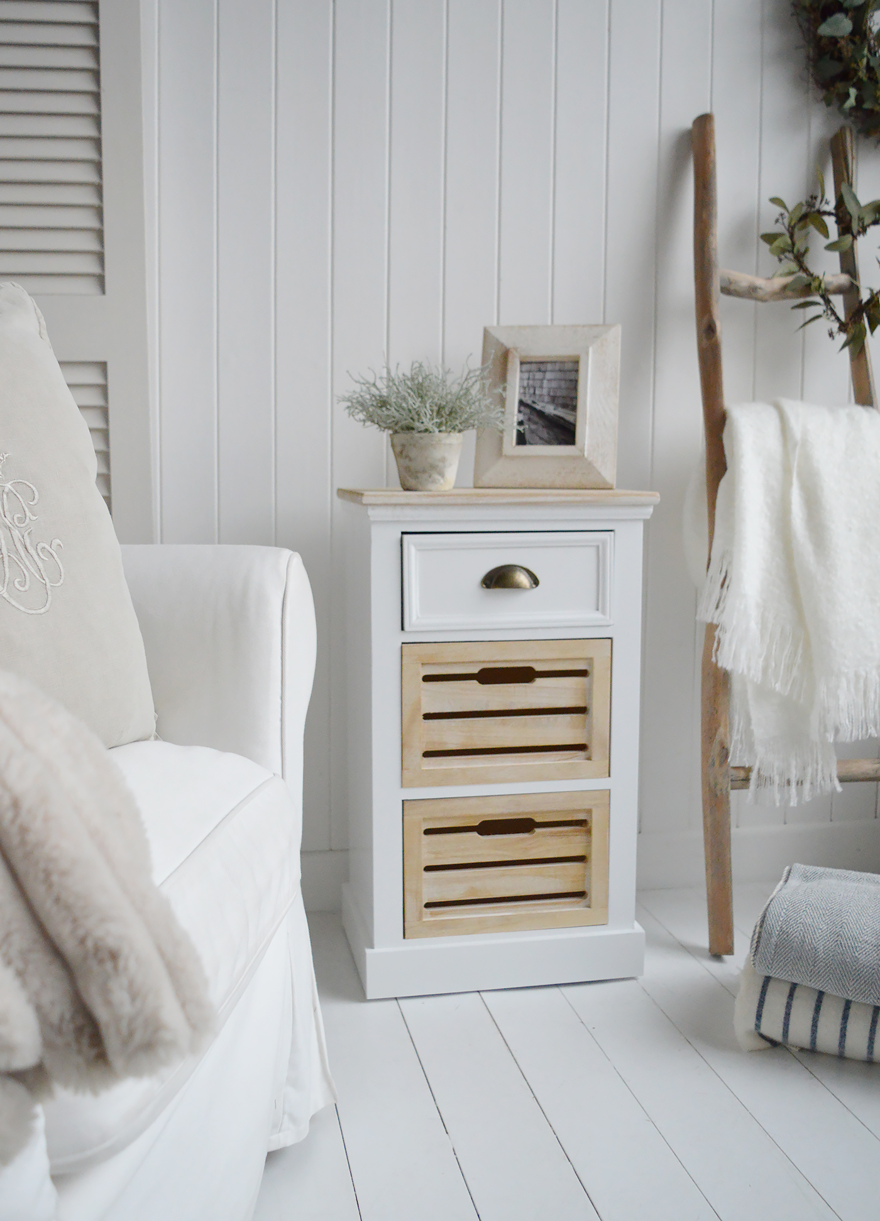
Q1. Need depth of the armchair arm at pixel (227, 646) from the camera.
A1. I'd estimate 1.55 m.

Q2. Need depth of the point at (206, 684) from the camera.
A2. I'd estimate 1.56 m.

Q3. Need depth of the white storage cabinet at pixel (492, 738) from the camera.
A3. I'd estimate 1.90 m.

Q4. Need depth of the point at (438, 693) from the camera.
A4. I'd estimate 1.88 m.

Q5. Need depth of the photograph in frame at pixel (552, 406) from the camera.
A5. I'd estimate 2.00 m.

